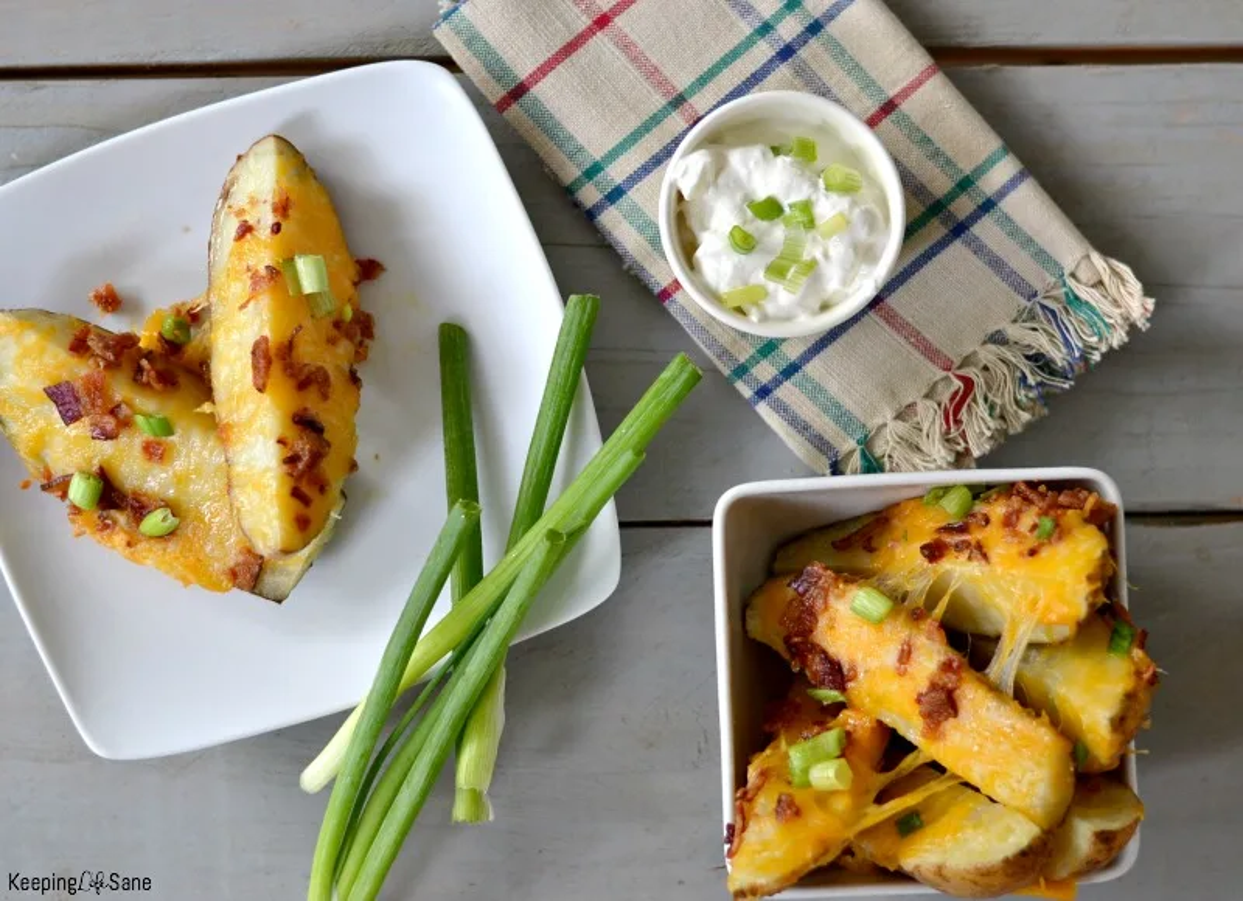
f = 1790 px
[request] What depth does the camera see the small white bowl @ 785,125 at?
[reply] 61.3 centimetres
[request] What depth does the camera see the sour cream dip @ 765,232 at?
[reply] 59.3 centimetres
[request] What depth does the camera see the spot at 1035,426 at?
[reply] 64.8 centimetres
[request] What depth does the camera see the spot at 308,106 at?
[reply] 62.6 centimetres
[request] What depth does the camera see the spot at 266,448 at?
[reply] 59.0 centimetres
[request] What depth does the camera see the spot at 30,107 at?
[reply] 65.5 centimetres
